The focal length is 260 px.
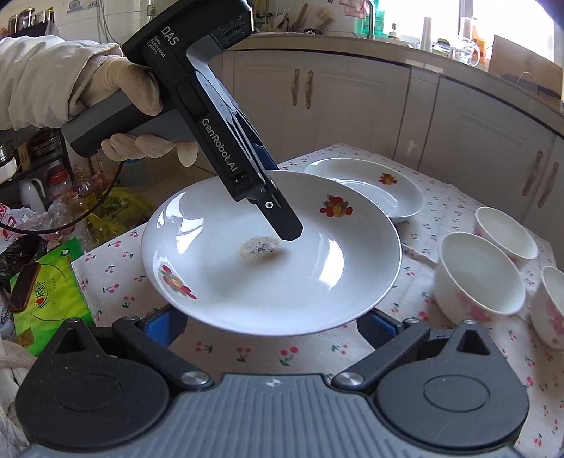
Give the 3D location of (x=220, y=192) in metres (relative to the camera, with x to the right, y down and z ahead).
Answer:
(-0.043, -0.040, 0.208)

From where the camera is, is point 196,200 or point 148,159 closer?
point 196,200

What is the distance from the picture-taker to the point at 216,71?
3.398 ft

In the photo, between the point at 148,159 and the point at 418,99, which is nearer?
the point at 418,99

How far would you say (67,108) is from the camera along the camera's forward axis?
0.488 ft

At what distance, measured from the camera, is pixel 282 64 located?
32.16 inches

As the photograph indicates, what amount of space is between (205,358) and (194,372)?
0.134 meters

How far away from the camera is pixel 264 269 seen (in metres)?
0.172

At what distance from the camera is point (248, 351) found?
0.187 m

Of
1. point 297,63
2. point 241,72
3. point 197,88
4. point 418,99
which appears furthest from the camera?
point 241,72

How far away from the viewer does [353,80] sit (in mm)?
689

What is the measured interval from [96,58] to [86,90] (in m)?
0.030

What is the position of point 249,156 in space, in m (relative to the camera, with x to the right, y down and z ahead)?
(-0.013, -0.047, 0.140)

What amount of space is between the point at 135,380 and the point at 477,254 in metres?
0.309

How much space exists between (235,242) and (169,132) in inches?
3.91

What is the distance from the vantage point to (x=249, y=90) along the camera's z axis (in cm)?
97.5

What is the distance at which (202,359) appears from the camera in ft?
0.585

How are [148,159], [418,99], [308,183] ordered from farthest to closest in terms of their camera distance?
[148,159], [418,99], [308,183]

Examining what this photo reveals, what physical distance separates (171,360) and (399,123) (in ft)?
2.712

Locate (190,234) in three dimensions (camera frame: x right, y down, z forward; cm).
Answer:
(-5.9, -0.5, 18.3)

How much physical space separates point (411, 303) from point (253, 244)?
0.531 feet

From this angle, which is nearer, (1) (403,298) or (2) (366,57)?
(1) (403,298)

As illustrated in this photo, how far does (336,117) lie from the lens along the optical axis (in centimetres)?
80.0
